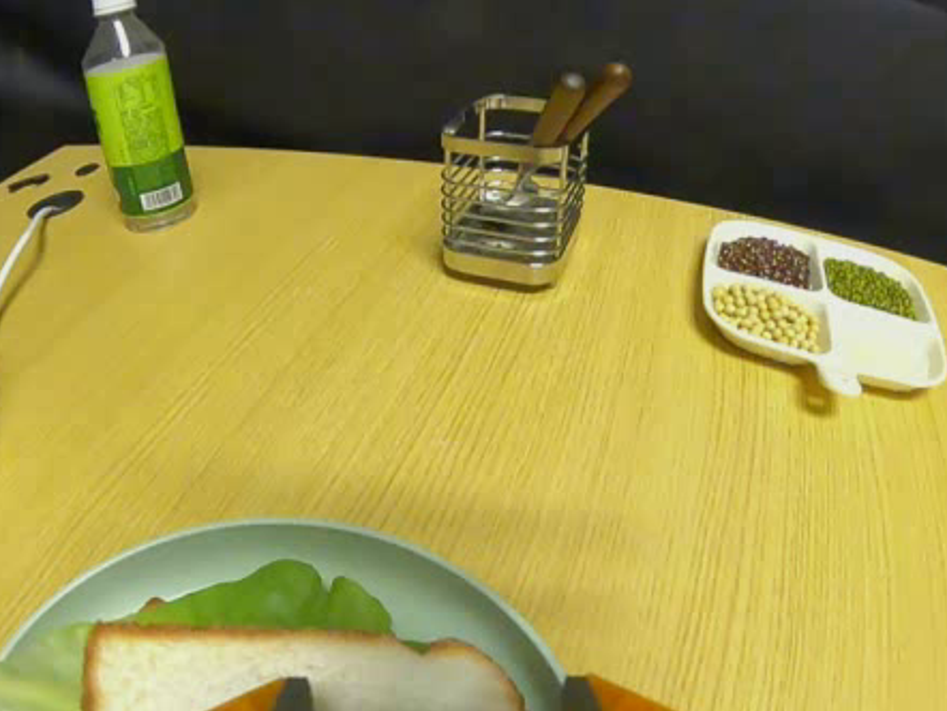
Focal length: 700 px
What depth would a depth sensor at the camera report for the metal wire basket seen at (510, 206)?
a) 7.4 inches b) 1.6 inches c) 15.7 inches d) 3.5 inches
c)
